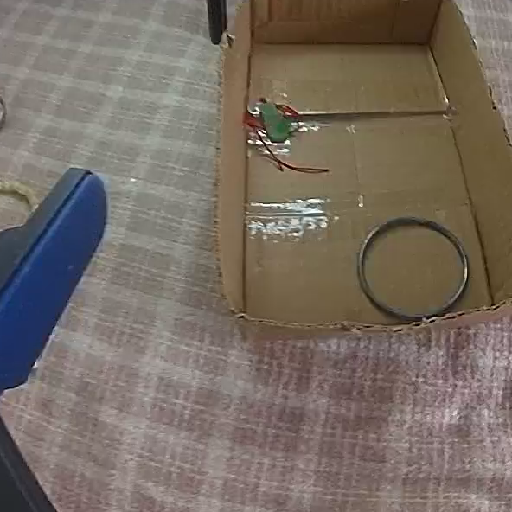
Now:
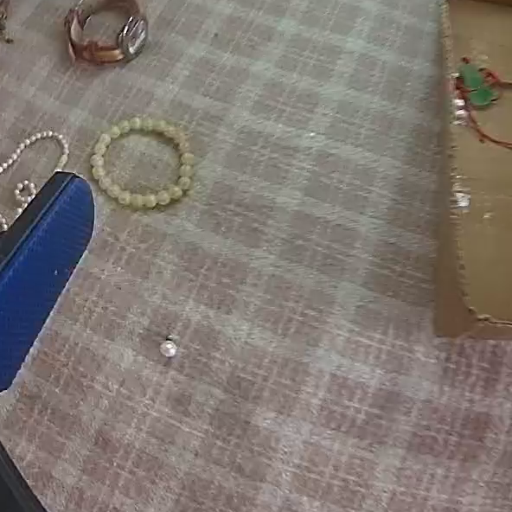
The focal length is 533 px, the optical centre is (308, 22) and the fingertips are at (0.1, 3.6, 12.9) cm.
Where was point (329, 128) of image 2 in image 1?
[147, 173]
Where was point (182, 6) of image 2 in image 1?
[31, 85]
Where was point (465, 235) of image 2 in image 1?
[260, 254]
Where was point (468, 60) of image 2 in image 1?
[266, 99]
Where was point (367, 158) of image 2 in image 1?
[177, 195]
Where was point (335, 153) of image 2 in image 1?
[151, 193]
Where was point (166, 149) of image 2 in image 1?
[21, 204]
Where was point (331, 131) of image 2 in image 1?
[149, 175]
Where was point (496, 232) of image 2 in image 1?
[296, 248]
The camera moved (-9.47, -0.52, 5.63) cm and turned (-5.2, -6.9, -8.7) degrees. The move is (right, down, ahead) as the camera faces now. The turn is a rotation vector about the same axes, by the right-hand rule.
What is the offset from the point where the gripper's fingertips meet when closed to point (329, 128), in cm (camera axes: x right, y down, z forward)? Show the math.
Match in image 1: (147, 173)
Lens distortion: too large to triangulate
Estimated depth ~ 31.7 cm
Right of the camera = (x - centre x) * depth / focal length = (329 - 308) * 31.7 / 533 = 1.2 cm
Down from the camera = (y - centre y) * depth / focal length = (128 - 22) * 31.7 / 533 = 6.3 cm
Offset = (right, down, depth) - fingertips = (1.2, 6.3, 31.7) - (0.1, 3.6, 12.9) = (1.1, 2.7, 18.8) cm
Between the fingers? no
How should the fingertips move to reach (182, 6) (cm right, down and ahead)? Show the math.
Match in image 1: (31, 85)
Lens distortion: too large to triangulate
Estimated depth ~ 37.5 cm
Right of the camera ~ -9.1 cm
Down from the camera ~ -1.1 cm
Offset = (right, down, depth) - fingertips = (-9.1, -1.1, 37.5) - (0.1, 3.6, 12.9) = (-9.2, -4.7, 24.6) cm
Between the fingers? no
